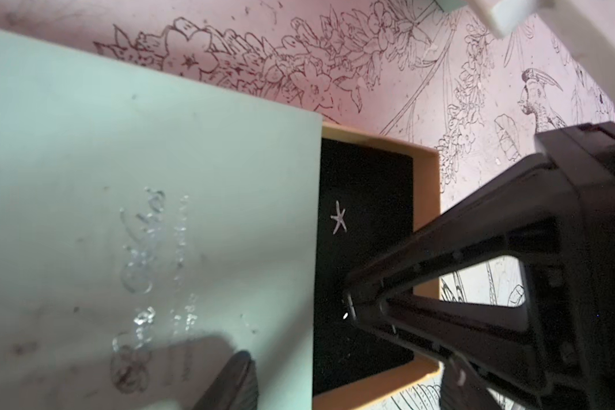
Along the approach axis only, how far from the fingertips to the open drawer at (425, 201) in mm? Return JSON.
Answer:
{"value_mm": 83}
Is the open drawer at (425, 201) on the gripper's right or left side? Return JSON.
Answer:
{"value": "right"}
